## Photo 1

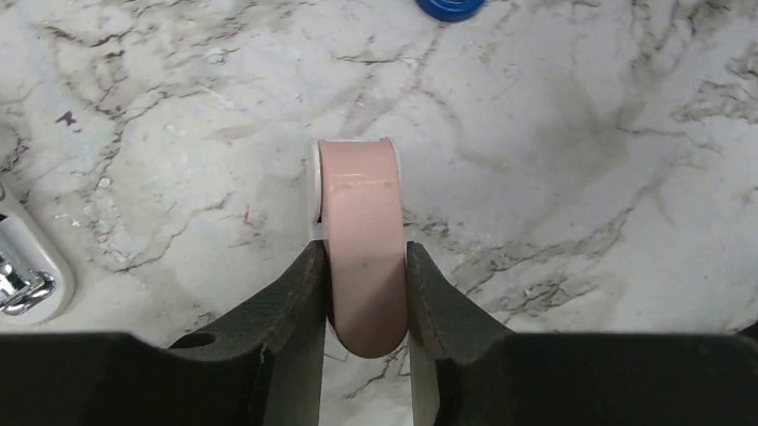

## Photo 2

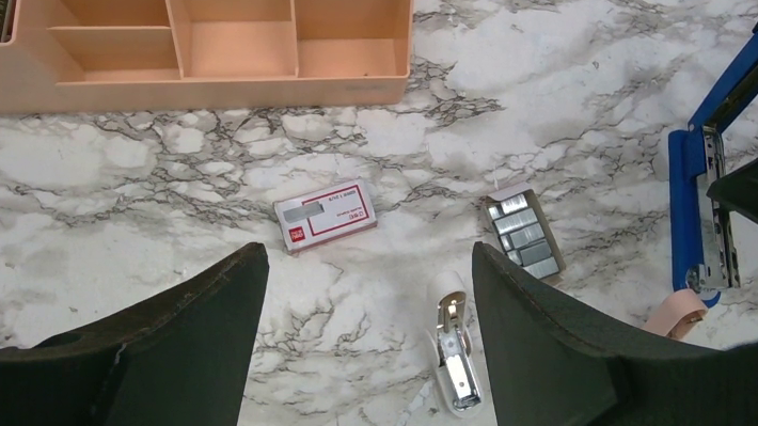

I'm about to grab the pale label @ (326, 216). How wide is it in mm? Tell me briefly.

Edge to edge, the pale label @ (326, 216) spans 36 mm.

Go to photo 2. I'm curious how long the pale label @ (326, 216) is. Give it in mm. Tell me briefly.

The longest side of the pale label @ (326, 216) is approximately 67 mm.

